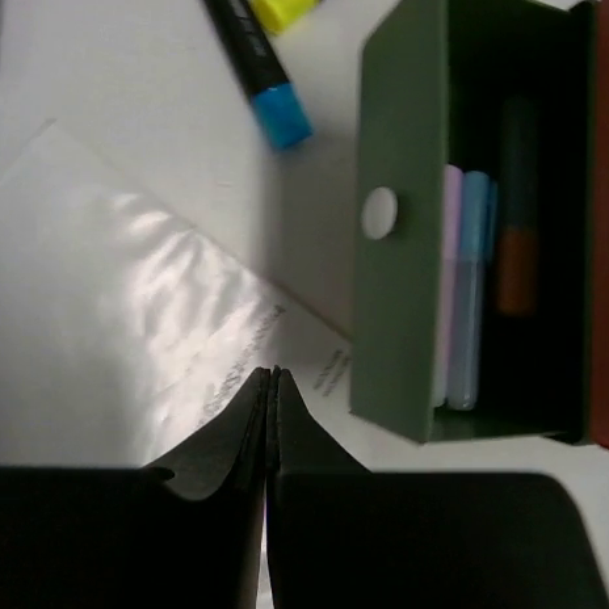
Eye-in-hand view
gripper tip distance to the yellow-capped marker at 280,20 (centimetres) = 25.0
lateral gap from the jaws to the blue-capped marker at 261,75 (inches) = left 0.5
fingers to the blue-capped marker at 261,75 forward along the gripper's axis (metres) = 0.219
